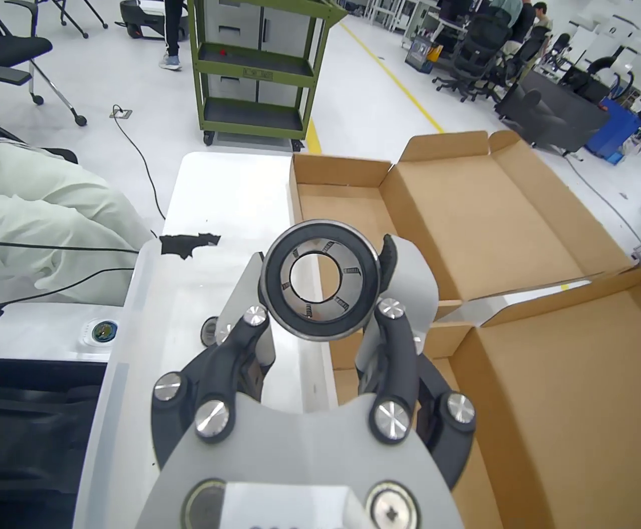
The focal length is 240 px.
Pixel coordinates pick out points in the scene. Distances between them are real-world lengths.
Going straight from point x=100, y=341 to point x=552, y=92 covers 12 feet.
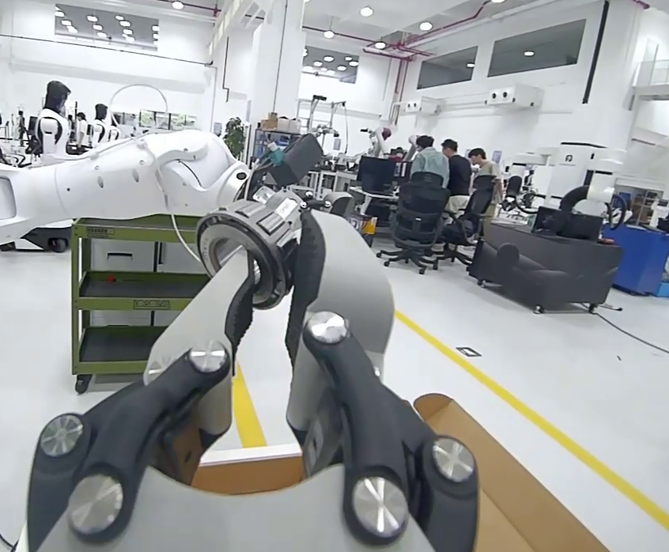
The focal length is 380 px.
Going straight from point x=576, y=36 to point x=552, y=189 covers 13 feet.
